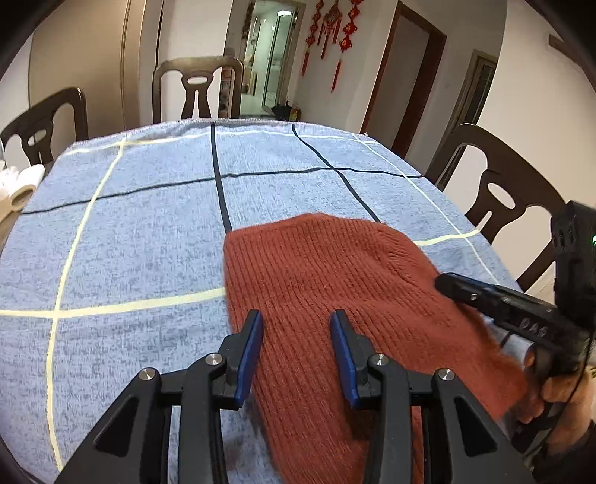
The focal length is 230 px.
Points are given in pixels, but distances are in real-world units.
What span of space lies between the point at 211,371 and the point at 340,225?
15.2 centimetres

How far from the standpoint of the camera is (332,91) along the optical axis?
2.062 m

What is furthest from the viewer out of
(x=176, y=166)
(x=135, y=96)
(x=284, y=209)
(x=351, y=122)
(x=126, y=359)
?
(x=351, y=122)

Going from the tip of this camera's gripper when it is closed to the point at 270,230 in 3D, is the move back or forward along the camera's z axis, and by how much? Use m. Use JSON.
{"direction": "forward", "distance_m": 0.044}

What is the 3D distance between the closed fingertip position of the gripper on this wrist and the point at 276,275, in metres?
0.029

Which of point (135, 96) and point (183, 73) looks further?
point (183, 73)

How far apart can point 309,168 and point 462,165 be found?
1325 mm

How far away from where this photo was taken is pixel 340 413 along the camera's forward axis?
0.094m

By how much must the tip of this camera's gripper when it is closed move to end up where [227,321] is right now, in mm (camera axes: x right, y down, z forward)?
(-44, 8, 13)

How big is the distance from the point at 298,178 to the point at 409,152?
2972mm

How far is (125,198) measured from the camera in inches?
8.06

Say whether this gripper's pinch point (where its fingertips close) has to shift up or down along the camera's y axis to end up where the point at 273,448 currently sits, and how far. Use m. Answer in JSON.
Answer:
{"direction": "down", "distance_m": 0.054}

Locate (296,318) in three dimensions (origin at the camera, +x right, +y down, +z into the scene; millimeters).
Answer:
(1, 36, 127)

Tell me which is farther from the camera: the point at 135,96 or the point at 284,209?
the point at 135,96

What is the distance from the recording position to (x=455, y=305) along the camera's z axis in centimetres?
15.1

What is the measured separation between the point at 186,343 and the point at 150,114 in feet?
3.494

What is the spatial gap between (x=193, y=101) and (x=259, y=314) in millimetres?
1021

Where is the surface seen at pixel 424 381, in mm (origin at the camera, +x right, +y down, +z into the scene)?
(49, 48, 67)

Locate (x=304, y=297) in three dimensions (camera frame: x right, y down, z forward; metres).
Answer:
(0.006, 0.025, 0.137)

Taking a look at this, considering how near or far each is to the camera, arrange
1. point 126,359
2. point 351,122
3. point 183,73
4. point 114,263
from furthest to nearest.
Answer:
1. point 351,122
2. point 183,73
3. point 114,263
4. point 126,359

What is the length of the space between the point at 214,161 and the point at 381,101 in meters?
2.733

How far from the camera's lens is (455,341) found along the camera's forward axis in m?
0.124

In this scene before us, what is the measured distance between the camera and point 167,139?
31.1 cm

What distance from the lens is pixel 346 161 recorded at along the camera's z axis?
350mm

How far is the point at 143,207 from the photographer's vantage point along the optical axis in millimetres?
201

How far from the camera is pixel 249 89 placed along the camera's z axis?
12.075ft

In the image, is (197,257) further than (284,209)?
No
